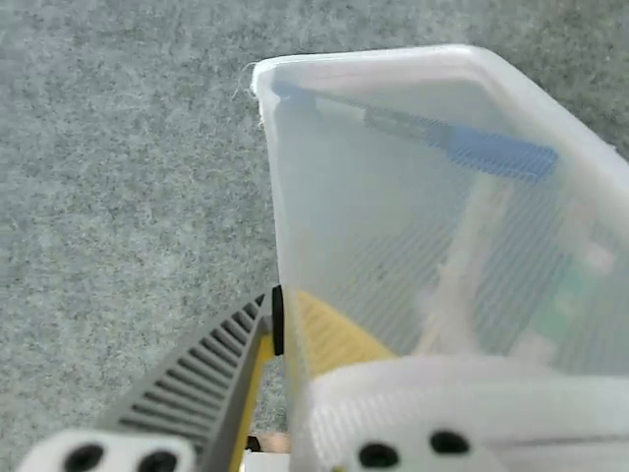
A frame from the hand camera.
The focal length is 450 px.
depth to pixel x=118, y=86 = 205 millimetres.
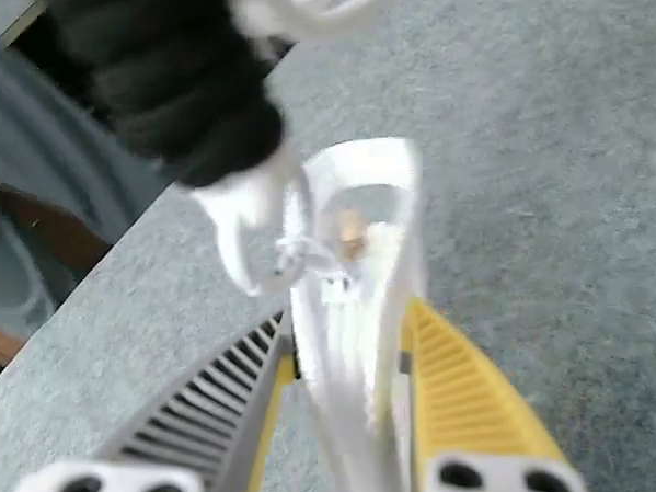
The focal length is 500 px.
depth to pixel x=511, y=56 = 413 millimetres.
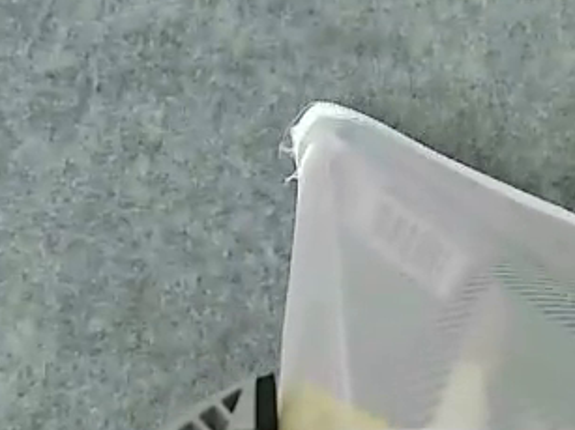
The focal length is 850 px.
depth to pixel x=223, y=219 = 294 millimetres.
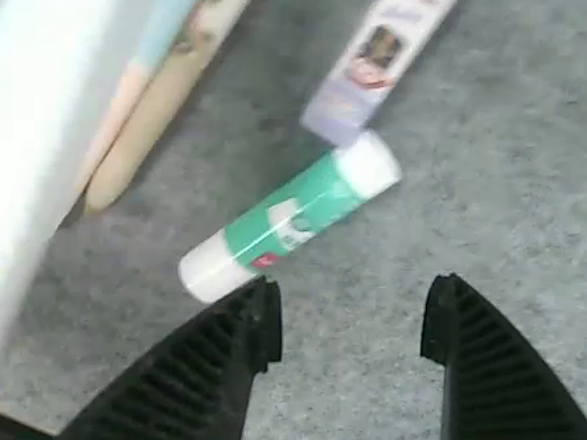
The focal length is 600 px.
depth to the long wooden sticks at pixel x=192, y=53 = 172 millimetres.
